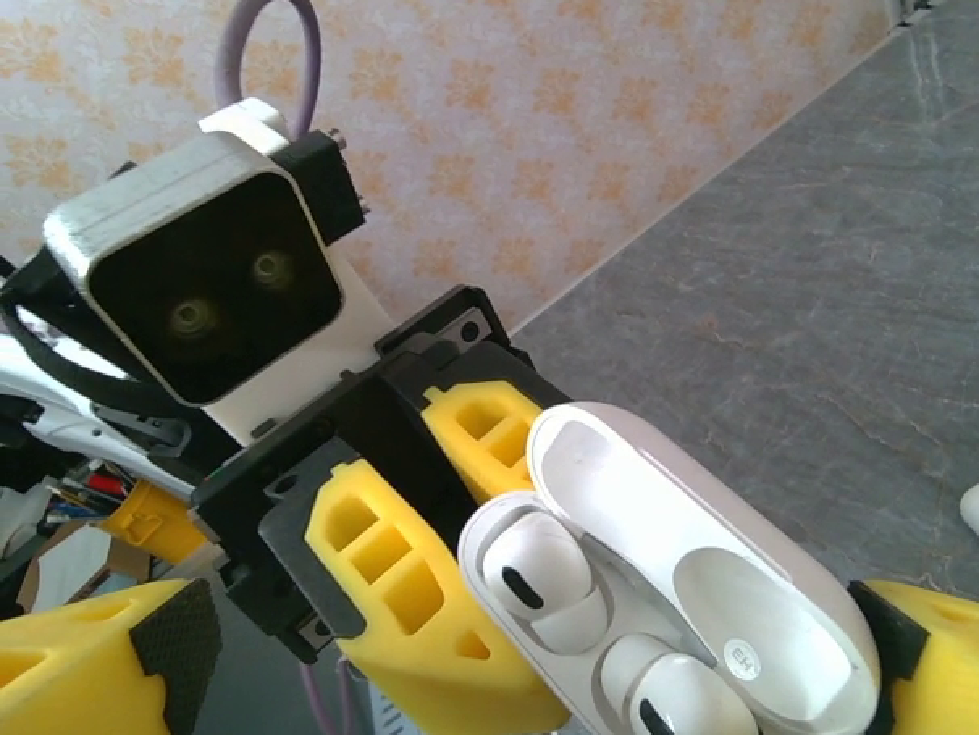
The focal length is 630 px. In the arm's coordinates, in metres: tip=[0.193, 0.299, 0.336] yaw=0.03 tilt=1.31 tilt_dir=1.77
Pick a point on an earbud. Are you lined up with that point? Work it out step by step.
Earbud: at (537, 571)
Going straight down, the gripper lands at: (526, 610)
Gap right in the picture ≈ 0.003 m
Gap up in the picture ≈ 0.005 m
Picture right, in the arm's axes = (cos(yaw), sin(yaw)) = (cos(0.03), sin(0.03)) = (1.000, 0.030)
Picture up, in the arm's axes = (-sin(yaw), cos(yaw)) = (-0.030, 1.000)
Move = gap right × picture right + gap up × picture up = 0.003 × (1.000, 0.030) + 0.005 × (-0.030, 1.000) = (0.003, 0.005) m
Target = tip + move = (0.193, 0.299) + (0.003, 0.005) = (0.196, 0.304) m
Distance to move = √(0.003² + 0.005²) = 0.006 m
Lined up (within 0.02 m)? 0.006 < 0.02, so yes
